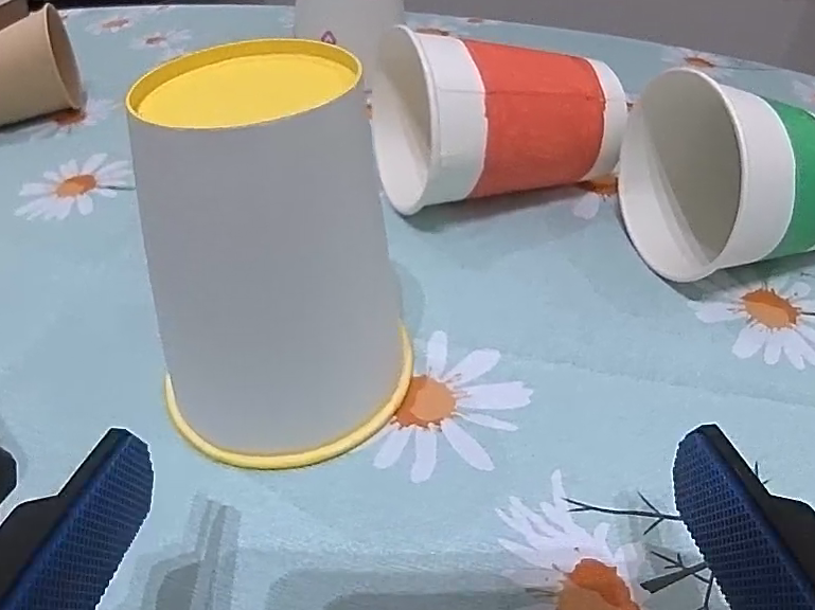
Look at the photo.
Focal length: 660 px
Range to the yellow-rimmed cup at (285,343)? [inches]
I'd estimate 5.6 in.
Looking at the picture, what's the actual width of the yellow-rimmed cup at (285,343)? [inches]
Close to 2.2 in.
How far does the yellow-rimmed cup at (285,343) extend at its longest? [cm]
Maybe 10.8 cm.
